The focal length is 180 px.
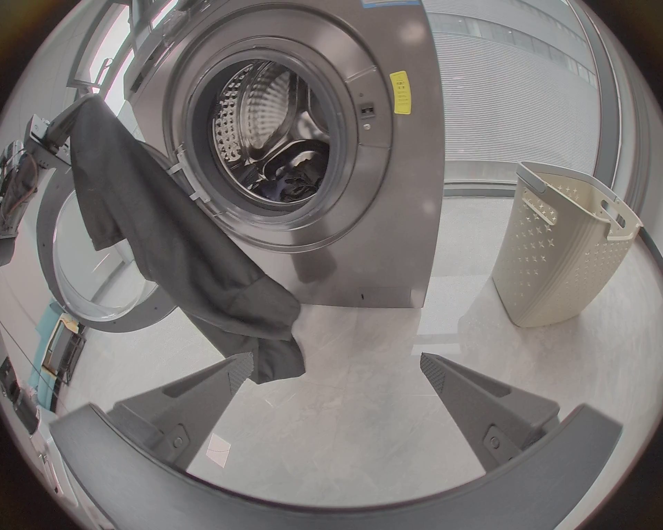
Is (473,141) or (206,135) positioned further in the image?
(473,141)

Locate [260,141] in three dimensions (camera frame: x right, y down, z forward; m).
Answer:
(-0.243, -0.417, 0.508)

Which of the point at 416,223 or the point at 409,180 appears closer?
the point at 409,180

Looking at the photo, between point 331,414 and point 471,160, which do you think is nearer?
point 331,414

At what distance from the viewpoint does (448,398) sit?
67 millimetres

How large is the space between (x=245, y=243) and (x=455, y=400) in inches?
18.28

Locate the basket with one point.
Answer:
(553,262)

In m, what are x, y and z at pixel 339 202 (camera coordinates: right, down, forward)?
(0.013, -0.105, 0.293)

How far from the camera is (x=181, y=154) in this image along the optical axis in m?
0.28

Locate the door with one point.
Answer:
(61, 277)

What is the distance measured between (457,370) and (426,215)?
25.5cm

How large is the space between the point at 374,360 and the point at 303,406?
0.684 ft

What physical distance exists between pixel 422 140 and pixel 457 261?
498 mm

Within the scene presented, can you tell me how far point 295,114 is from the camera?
41.3 centimetres

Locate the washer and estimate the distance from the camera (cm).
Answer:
(407,173), 22.7 cm

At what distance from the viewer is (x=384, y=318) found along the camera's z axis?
1.570ft

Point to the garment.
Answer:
[159,235]

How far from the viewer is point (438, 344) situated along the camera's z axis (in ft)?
1.25

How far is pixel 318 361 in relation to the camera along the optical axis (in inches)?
17.06

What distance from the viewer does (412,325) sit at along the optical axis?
0.44 meters

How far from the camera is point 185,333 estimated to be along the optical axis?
60.7 centimetres
